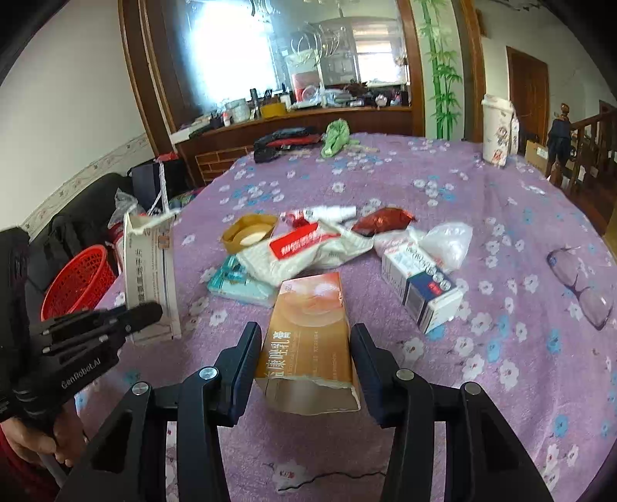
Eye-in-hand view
Is the white carton at (425, 290) less or more of a hazard to an arm working on the right side of the view than to one on the left?

more

To keep the white carton at (425, 290) in view, which half of the photo should you cover, the left or right?

left

